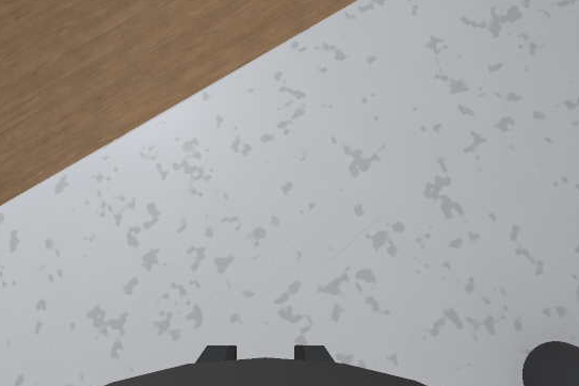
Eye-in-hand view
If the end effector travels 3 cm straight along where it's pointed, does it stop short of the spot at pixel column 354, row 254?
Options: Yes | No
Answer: Yes
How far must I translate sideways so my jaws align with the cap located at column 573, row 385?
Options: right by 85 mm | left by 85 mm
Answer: right by 85 mm
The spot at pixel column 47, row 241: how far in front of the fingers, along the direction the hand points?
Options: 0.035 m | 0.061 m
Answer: 0.061 m
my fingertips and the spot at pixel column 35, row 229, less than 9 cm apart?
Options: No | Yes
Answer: No
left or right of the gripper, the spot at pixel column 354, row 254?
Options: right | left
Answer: right
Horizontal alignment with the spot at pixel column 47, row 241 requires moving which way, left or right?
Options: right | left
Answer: left
